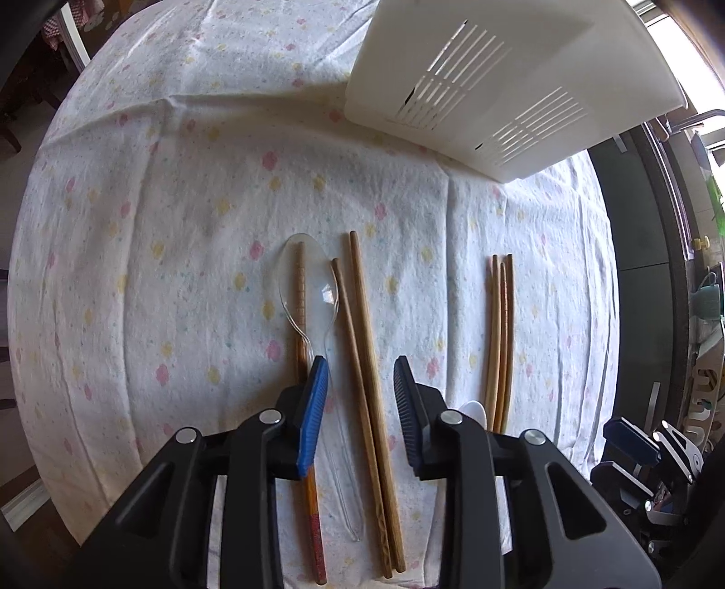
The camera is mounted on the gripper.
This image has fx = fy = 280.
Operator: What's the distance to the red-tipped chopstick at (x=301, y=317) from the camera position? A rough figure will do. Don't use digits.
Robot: thirteen centimetres
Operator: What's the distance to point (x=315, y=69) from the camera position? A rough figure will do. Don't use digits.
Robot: fourteen centimetres
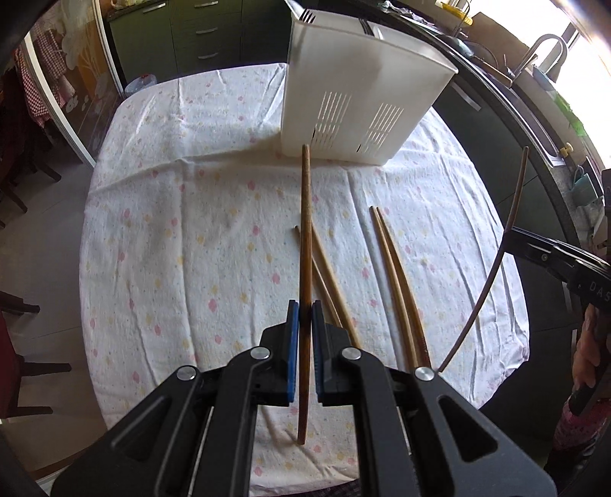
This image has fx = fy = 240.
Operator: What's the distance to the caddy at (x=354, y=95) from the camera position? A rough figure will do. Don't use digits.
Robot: seventeen centimetres
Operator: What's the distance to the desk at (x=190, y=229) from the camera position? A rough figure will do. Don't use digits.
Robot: twenty-one centimetres
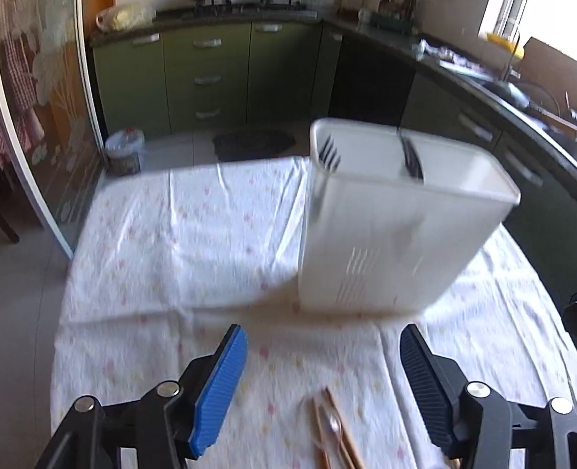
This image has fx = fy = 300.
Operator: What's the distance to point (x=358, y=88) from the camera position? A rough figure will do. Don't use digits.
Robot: one hundred twenty-two centimetres
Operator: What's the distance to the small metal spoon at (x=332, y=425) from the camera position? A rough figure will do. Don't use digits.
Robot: twenty centimetres
